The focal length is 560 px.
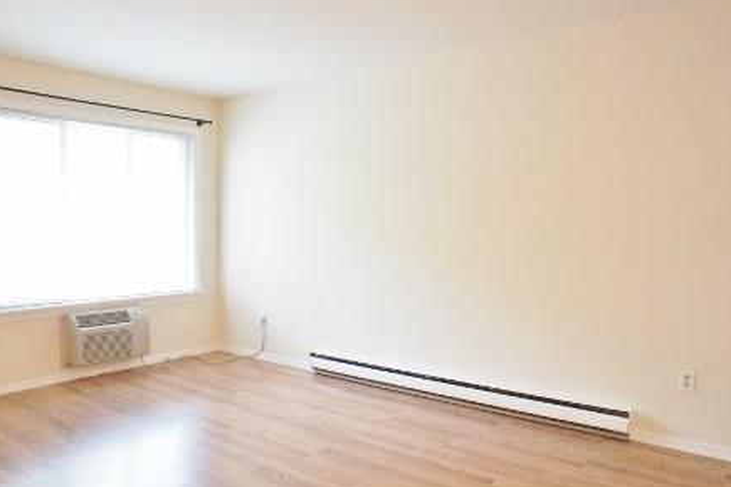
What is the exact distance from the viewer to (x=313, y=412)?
150 inches

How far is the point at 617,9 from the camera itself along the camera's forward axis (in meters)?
3.23

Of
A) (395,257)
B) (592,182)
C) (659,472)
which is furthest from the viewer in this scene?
(395,257)

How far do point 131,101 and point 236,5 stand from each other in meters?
2.12

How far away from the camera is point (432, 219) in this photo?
165 inches

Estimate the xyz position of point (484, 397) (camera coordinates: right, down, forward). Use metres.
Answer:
(0.81, 1.04, 3.86)

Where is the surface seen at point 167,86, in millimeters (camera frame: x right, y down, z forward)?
(-1779, -1409, 4958)

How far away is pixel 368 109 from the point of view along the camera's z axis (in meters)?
4.48

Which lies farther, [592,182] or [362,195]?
[362,195]

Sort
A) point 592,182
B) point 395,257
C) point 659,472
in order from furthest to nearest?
point 395,257, point 592,182, point 659,472

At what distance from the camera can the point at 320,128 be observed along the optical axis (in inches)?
188

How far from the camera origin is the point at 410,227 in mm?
4308

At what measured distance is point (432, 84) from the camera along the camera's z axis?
4.12 metres

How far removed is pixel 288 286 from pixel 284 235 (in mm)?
457

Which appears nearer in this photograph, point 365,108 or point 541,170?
point 541,170

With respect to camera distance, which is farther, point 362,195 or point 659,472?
point 362,195

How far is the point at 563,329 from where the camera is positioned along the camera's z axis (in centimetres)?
363

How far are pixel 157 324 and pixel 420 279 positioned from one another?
2.49 meters

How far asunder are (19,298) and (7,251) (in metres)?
0.37

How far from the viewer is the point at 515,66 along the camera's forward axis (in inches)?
147

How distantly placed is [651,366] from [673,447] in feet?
1.48

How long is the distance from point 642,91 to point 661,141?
32 centimetres

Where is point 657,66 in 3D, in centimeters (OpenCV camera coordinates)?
(166, -101, 325)
